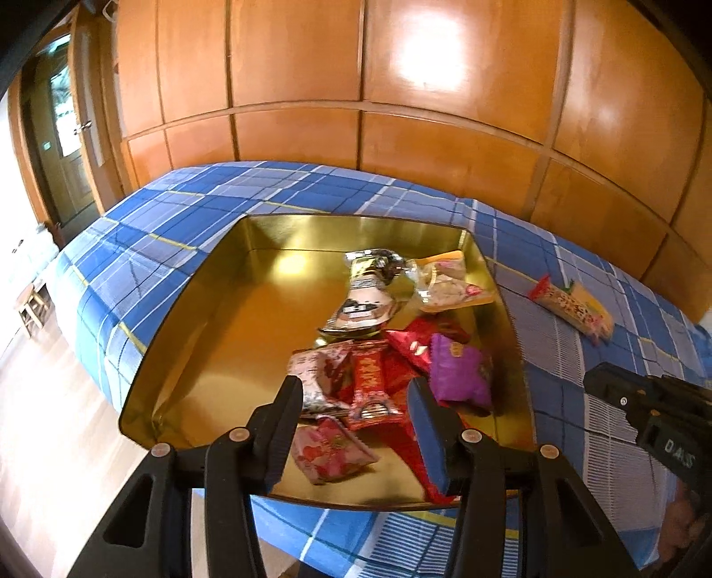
Please report how much more distance separates the camera from the white-and-red packet near <312, 376> than from the pink packet near <332, 451>.
Answer:
about 0.029 metres
is the red packet near <372, 387> further away than 0.07 metres from cam
Answer yes or no.
Answer:
yes
Distance from camera to the shallow gold tray near <196, 320>: does it exceed 0.32 metres? Answer yes or no.
Answer:
no
Please tell me the depth of the spot at pixel <404, 450> as seen from the camera.
Answer:
about 0.172 metres
